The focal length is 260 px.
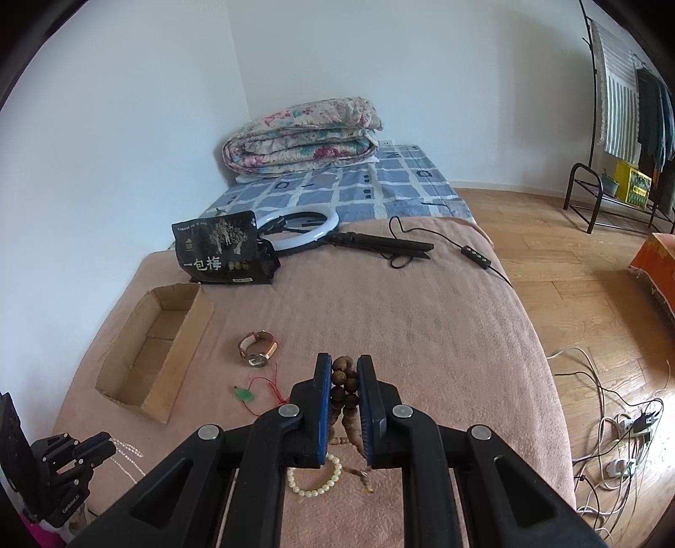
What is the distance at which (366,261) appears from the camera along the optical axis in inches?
20.33

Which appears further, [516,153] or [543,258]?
[516,153]

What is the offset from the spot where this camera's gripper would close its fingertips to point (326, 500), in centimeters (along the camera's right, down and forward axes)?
(-1.5, 19.2, 9.1)

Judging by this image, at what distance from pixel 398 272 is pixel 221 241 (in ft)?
1.17

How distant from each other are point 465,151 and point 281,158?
114.9 cm

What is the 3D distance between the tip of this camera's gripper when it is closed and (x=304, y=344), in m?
0.27

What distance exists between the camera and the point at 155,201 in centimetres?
71.0

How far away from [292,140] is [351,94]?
1.908 ft

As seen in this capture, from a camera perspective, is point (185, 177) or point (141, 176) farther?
point (185, 177)

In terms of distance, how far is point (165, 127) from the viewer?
677 millimetres

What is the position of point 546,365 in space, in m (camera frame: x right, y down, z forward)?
(0.318, 0.110, 0.292)

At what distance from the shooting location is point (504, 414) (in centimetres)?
25.3

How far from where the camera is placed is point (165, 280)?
0.59m

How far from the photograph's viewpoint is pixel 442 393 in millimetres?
295

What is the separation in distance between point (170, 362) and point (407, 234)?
52.8 centimetres

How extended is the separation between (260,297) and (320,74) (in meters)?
1.44

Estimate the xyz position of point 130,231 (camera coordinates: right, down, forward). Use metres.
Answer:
(-0.665, -0.198, 0.613)

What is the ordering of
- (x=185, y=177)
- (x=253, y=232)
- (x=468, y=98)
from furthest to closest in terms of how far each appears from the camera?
(x=468, y=98) → (x=185, y=177) → (x=253, y=232)

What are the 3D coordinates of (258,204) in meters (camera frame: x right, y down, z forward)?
(-0.294, -0.325, 0.882)

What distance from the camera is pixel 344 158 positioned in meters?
1.07

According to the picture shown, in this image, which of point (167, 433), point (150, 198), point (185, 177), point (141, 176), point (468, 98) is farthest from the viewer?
point (468, 98)

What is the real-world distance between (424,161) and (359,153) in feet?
1.01

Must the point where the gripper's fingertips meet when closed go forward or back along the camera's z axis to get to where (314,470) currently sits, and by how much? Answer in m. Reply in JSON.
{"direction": "forward", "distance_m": 0.119}

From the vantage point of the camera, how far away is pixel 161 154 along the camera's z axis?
695mm

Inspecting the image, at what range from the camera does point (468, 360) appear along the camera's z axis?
0.32 meters

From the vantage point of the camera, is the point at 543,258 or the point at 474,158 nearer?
the point at 543,258

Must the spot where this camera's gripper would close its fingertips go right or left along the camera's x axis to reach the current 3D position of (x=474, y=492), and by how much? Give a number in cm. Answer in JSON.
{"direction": "right", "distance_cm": 3.5}
